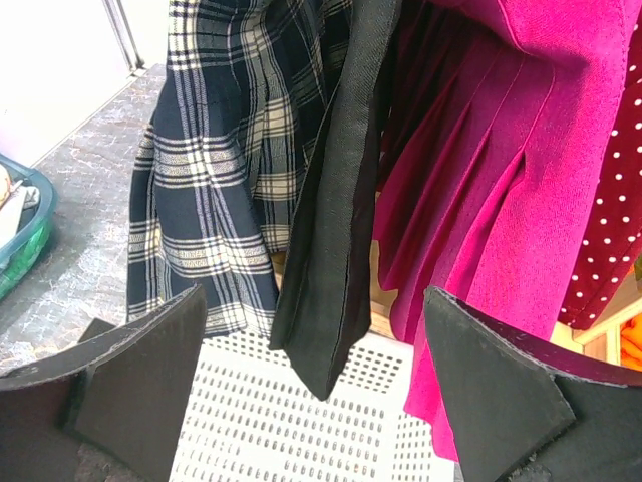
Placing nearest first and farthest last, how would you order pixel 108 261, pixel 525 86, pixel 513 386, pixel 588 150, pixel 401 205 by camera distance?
pixel 513 386, pixel 588 150, pixel 525 86, pixel 401 205, pixel 108 261

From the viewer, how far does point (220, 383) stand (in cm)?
47.8

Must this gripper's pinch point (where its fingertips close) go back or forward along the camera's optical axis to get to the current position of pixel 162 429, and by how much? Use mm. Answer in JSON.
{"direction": "back", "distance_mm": 42}

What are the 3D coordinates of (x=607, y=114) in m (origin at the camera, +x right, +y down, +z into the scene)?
(0.117, -0.051, 0.157)

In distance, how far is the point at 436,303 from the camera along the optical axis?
131 millimetres

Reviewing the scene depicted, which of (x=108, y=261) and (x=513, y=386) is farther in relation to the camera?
(x=108, y=261)

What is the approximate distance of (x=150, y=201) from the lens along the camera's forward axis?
31.4 cm

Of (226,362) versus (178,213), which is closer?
(178,213)

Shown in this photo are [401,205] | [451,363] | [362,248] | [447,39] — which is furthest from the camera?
[401,205]

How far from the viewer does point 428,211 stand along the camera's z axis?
0.339m

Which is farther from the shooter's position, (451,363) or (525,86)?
(525,86)

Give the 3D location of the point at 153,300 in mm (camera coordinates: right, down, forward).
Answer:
(-151, 54, 358)

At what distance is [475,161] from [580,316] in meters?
0.124

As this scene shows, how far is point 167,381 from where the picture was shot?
11.1cm

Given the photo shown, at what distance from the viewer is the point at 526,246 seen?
19.2 cm

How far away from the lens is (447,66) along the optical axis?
13.03 inches

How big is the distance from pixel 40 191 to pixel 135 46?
1.514 ft

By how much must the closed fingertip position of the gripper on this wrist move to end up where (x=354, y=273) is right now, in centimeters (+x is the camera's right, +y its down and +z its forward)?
(2.6, 0.1, 12.2)

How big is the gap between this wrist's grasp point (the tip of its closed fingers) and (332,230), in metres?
0.105

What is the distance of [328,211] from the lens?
9.54 inches

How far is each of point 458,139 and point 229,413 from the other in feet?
1.270

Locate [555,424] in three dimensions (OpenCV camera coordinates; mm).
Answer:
(40, 31, 66)

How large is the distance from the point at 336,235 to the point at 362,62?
10.4cm

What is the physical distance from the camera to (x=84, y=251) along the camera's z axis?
57.1 centimetres

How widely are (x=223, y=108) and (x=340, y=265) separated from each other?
5.47 inches

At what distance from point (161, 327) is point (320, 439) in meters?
0.404

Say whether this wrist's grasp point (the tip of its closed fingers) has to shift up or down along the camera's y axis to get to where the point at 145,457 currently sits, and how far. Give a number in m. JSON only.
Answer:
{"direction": "down", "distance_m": 0.033}
